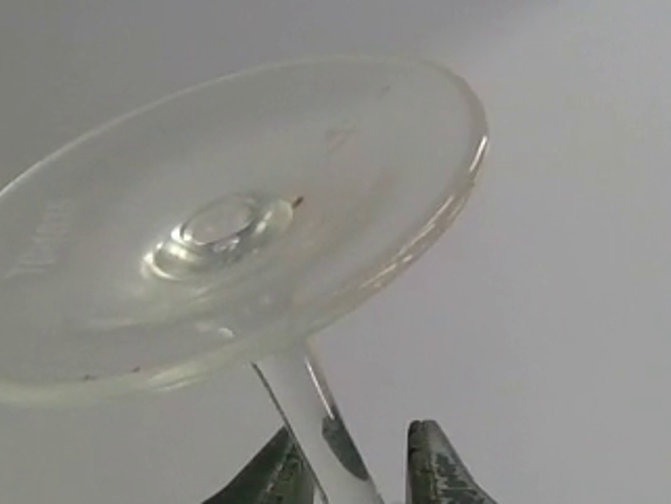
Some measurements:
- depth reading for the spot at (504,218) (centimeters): 67
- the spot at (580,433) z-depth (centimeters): 61
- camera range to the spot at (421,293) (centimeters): 65
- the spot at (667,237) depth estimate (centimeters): 65
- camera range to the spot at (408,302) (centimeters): 65
